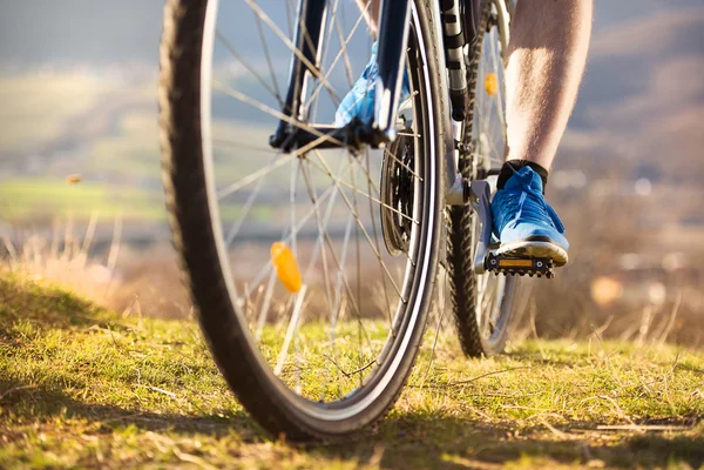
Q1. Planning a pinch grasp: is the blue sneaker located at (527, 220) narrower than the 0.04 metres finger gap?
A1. no

